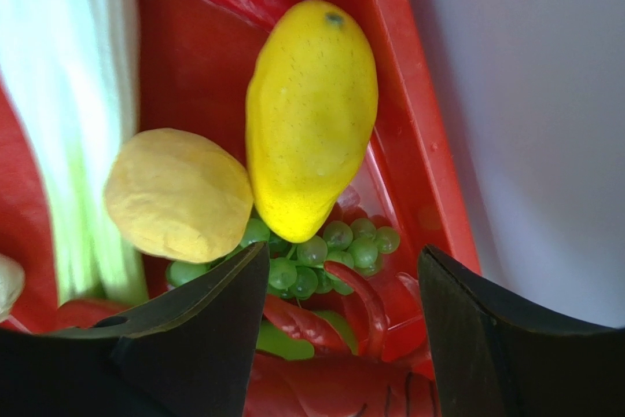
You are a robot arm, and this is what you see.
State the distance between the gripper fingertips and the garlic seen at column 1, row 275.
188 mm.
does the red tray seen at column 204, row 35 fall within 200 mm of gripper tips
Yes.
